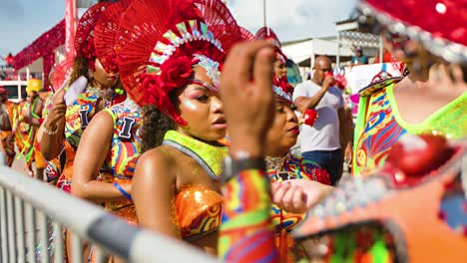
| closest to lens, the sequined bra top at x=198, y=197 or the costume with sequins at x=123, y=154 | The sequined bra top |
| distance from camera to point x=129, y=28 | 259 centimeters |
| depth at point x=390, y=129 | 194 centimeters |
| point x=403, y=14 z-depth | 157 centimeters |
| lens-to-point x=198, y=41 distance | 251 centimeters |
